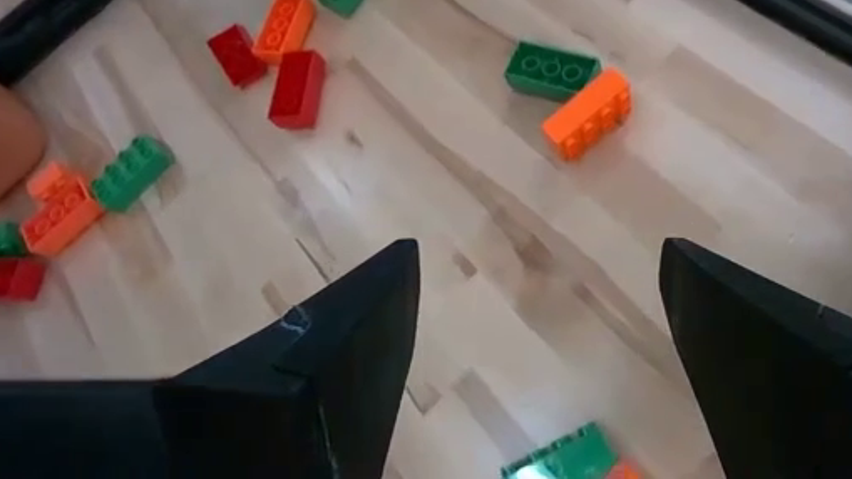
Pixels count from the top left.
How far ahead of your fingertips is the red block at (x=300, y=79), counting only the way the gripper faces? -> around 13.8 inches
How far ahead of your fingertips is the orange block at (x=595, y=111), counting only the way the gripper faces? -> around 10.1 inches
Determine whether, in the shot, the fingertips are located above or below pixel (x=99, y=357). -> above
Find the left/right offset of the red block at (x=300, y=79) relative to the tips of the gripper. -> 7.0 inches left
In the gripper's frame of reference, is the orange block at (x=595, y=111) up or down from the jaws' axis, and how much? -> 1.3 inches down
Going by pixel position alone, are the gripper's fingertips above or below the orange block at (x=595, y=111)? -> below
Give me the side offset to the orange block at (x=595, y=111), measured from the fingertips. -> 2.0 inches right
